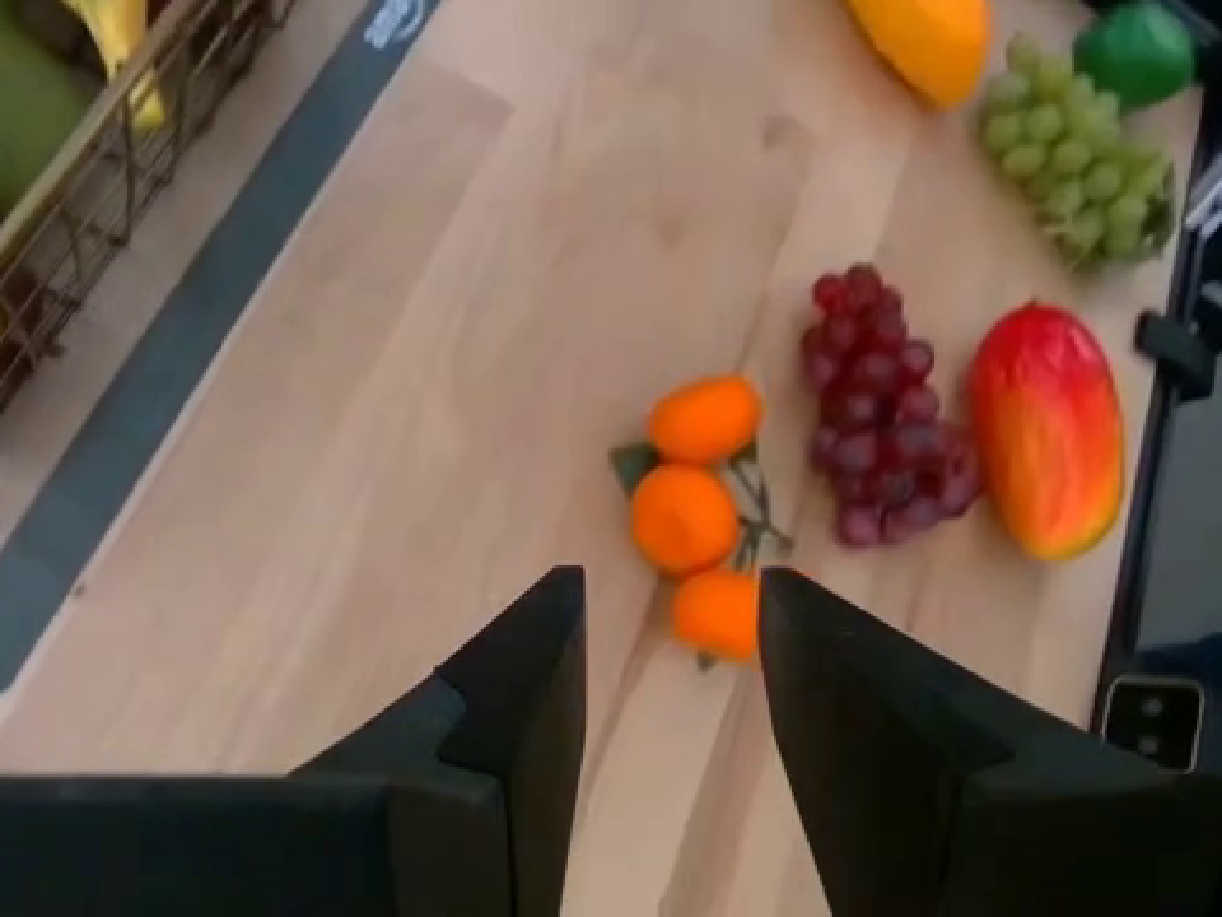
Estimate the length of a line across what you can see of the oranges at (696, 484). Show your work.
Physical size: about 10.2 cm
Opposite edges: (679, 391), (730, 658)
Size in pixels = sqrt((730 - 679)^2 + (658 - 391)^2) = 272 px
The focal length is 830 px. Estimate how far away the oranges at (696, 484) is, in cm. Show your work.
Distance from the camera = focal length * physical size / size in pixels = 830 * 10.2 / 272 = 31.1 cm
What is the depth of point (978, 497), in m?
0.403
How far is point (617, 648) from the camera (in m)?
0.328
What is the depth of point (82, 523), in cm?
27.8
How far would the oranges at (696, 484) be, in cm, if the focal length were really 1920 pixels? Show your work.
Distance from the camera = focal length * physical size / size in pixels = 1920 * 10.2 / 272 = 72.0 cm
